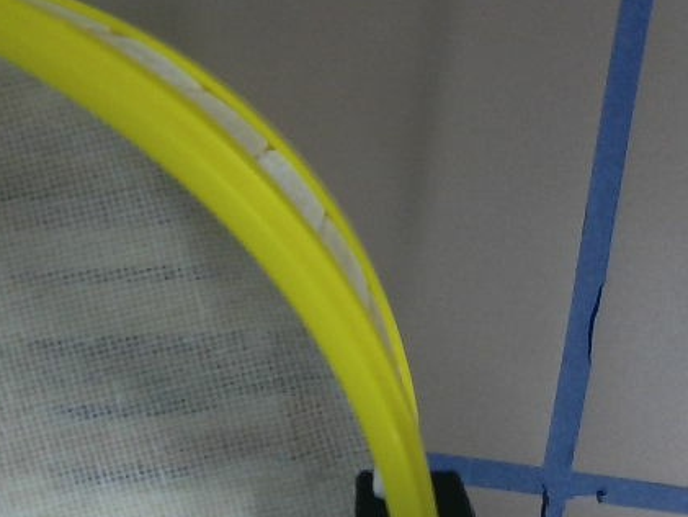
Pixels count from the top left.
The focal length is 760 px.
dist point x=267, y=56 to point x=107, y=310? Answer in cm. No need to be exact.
10
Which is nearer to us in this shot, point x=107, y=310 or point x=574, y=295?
point x=107, y=310
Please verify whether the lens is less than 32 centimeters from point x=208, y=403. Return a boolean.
True
